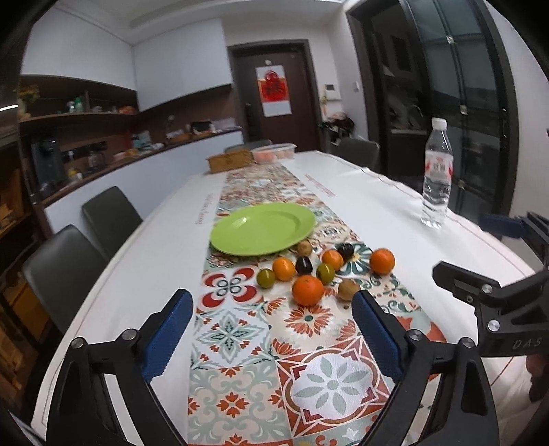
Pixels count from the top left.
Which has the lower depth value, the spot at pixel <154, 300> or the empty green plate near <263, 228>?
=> The spot at pixel <154, 300> is nearer.
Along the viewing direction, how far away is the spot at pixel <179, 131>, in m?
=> The depth is 2.023 m.
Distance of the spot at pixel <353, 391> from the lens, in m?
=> The depth is 0.145 m.
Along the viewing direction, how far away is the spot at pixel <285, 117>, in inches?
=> 91.2 in or so.
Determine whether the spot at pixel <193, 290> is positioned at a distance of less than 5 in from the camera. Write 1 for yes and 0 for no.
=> 0
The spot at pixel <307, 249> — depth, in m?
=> I'd estimate 0.334 m.
